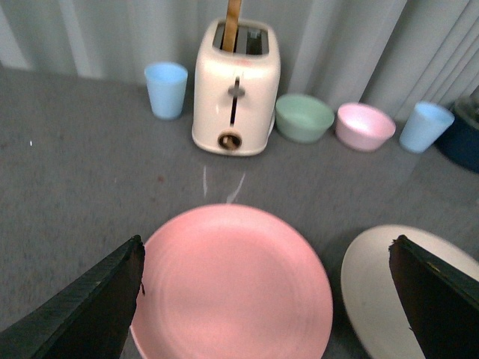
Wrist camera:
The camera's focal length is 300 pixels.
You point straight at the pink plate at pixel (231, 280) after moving 18 millimetres left and 216 millimetres down.
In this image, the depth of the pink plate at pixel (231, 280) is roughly 366 millimetres.
